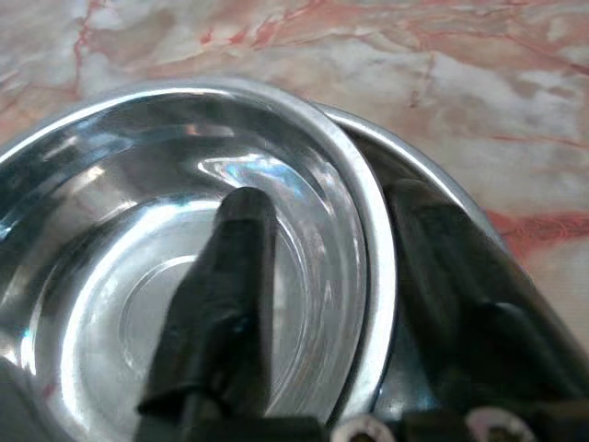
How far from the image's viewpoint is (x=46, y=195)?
0.128m

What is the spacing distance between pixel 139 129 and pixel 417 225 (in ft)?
0.323

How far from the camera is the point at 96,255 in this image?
142 millimetres

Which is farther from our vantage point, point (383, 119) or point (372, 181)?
point (383, 119)

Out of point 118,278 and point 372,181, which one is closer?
point 372,181

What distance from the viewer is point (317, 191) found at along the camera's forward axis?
0.369 feet

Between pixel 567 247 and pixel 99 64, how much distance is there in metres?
0.287

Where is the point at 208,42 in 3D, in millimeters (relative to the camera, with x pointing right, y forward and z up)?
(-56, 243, 115)

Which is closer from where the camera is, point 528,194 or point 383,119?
point 528,194

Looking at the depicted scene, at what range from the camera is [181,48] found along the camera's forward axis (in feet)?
0.809

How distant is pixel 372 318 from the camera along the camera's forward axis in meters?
0.073

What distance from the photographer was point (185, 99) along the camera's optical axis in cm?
11.9

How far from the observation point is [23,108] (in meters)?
0.245

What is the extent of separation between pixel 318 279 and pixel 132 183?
80mm

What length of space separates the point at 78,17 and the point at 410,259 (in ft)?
1.188

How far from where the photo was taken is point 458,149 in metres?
0.152

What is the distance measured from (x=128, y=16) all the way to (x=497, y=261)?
33.0 cm

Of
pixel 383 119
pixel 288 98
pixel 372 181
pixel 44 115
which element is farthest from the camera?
pixel 44 115

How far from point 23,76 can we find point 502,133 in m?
0.316

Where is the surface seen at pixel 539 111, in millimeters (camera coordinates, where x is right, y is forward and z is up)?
(105, 156, 45)

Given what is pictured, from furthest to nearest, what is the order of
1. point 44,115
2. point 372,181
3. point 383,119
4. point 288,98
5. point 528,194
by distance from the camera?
1. point 44,115
2. point 383,119
3. point 528,194
4. point 288,98
5. point 372,181

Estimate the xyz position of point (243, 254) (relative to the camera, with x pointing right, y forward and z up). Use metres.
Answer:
(-0.010, 0.073, -0.007)

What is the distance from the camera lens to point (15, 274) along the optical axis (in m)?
0.127
